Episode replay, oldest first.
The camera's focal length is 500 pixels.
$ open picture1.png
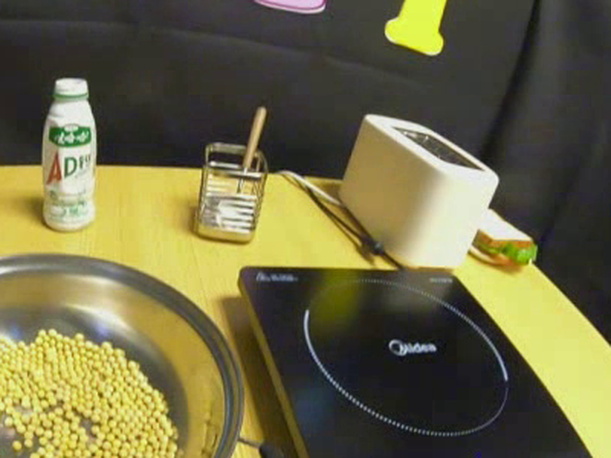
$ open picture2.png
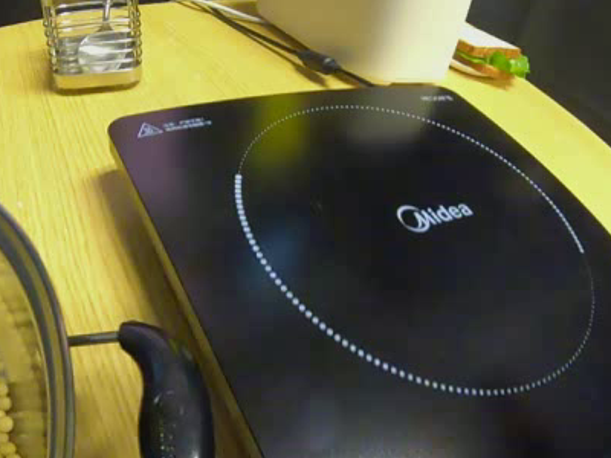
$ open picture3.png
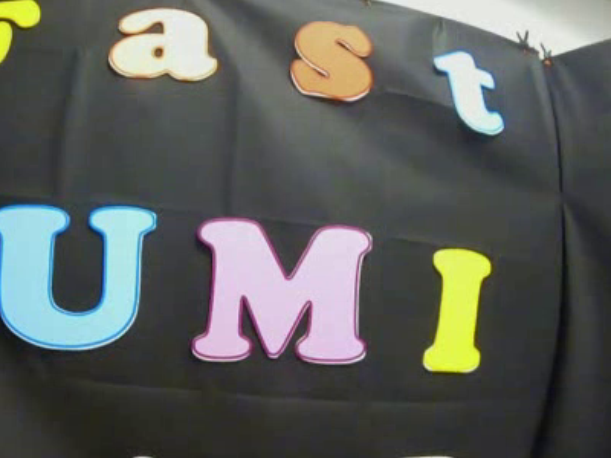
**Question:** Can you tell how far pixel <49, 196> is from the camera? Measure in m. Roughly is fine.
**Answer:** Close to 0.88 m.

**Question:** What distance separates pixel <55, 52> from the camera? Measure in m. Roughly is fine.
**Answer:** Around 0.97 m.

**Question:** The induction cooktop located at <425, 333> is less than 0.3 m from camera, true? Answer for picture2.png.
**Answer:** yes

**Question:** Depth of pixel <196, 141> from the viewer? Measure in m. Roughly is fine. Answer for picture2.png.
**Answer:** 0.24 m from the camera.

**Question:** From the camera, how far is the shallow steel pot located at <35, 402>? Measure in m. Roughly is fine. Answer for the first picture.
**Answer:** The camera is 0.29 m from the shallow steel pot located at <35, 402>.

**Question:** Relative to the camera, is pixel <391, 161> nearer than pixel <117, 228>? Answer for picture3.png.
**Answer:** no

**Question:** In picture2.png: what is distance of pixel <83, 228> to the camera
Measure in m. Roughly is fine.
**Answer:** 0.25 m from the camera.

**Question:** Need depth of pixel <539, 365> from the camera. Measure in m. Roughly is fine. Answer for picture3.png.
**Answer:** I'd estimate 1.11 m.

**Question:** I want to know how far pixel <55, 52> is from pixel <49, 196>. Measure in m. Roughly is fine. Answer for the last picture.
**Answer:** Best guess: 0.42 m.

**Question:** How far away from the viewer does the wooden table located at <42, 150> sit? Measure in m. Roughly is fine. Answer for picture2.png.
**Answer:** Close to 0.29 m.

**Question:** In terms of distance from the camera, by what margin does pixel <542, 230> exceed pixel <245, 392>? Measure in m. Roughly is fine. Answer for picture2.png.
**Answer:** I'd say 0.11 m.

